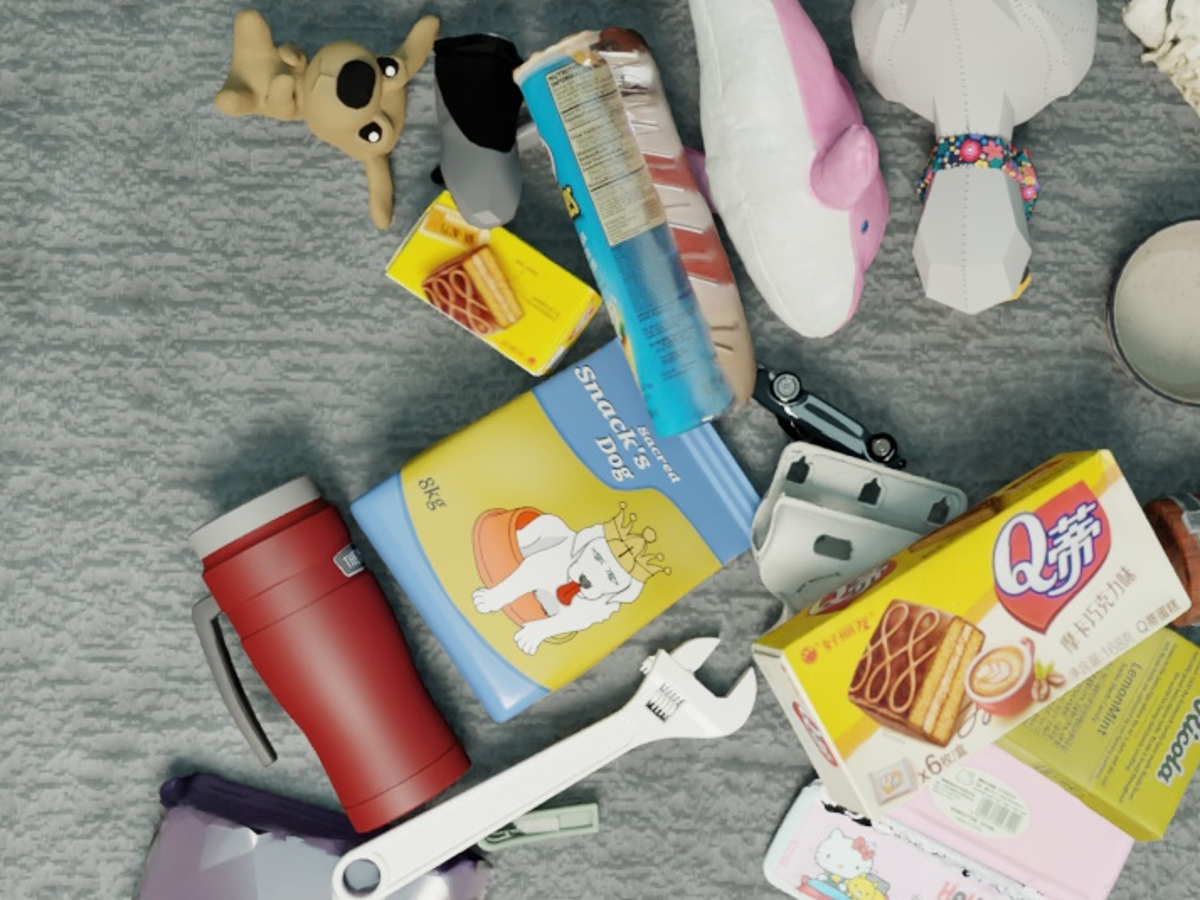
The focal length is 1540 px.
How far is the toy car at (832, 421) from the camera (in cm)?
95.0
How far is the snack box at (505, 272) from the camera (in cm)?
91.5
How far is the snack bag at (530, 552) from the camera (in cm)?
91.8
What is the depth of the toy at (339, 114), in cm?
90.5
